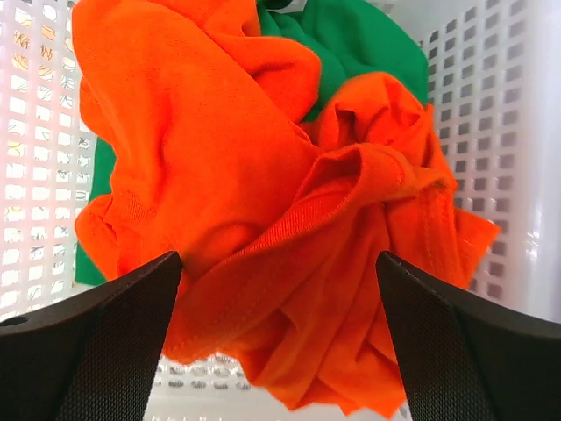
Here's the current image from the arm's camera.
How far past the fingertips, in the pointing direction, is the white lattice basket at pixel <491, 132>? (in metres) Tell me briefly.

That'd be 0.06 meters.

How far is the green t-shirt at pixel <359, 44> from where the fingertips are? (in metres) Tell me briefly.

Something like 0.13 meters.

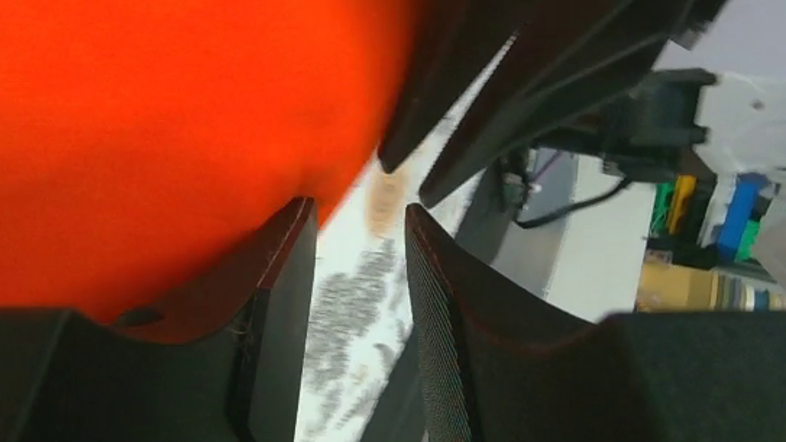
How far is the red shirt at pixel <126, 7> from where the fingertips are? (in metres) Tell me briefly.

Something like 0.07 meters.

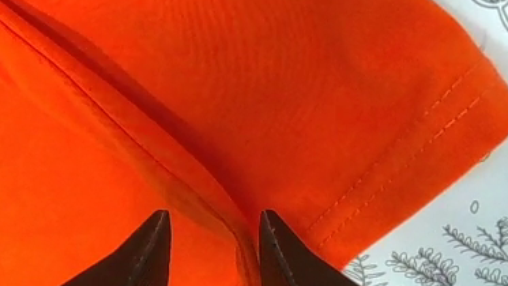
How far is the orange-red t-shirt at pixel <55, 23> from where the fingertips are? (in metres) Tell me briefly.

Something like 0.07 meters.

